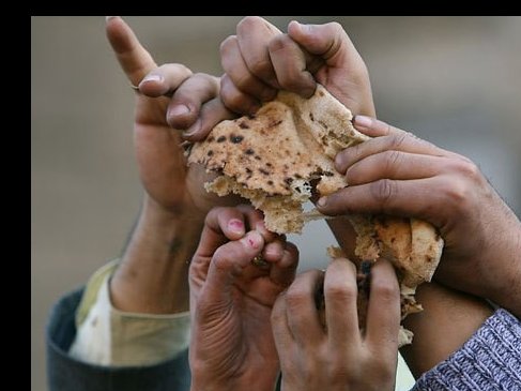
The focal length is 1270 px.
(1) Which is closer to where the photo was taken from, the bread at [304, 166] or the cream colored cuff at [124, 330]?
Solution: The bread is in front.
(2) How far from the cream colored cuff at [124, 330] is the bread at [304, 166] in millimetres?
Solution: Roughly 395 millimeters.
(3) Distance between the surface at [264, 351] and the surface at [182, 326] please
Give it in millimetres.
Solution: I'd say 251 millimeters.
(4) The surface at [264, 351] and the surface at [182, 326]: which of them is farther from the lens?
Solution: Looks like the surface at [182, 326].
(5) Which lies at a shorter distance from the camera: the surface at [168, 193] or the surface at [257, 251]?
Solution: The surface at [257, 251] is nearer.
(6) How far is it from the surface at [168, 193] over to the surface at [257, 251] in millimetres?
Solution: My estimate is 208 millimeters.
